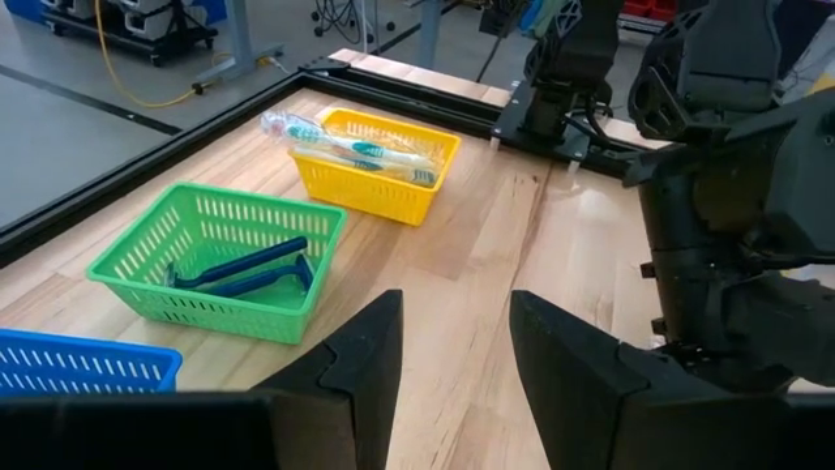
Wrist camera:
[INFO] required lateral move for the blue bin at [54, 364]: Left
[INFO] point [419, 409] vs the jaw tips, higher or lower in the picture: Lower
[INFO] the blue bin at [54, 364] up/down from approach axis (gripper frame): Down by 3.9 in
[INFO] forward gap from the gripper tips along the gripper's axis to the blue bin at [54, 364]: 4.4 in
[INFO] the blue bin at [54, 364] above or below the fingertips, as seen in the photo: Below
